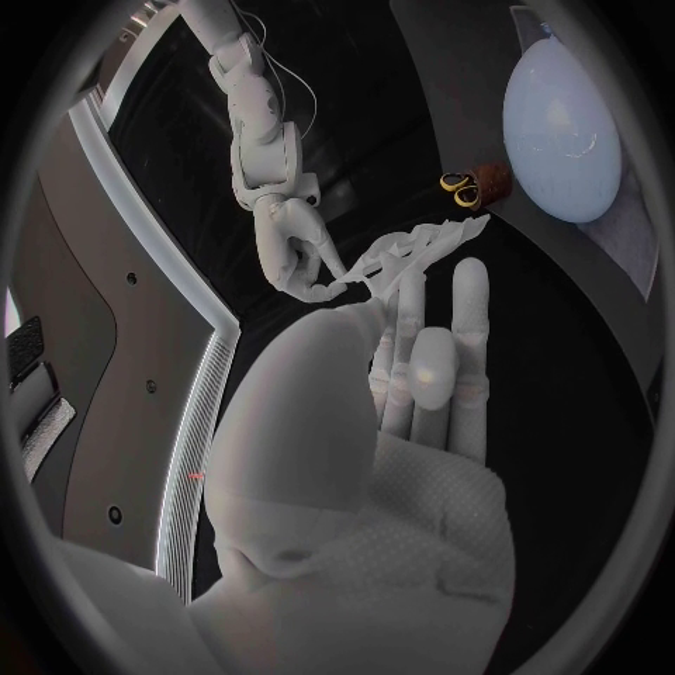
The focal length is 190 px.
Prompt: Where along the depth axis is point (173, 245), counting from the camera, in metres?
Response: Its depth is about 1.024 metres.

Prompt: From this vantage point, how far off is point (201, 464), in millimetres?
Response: I'd say 915 millimetres.

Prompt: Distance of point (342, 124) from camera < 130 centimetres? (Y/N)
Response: Y

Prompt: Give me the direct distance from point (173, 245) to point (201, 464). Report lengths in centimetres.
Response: Roughly 123.8 centimetres.

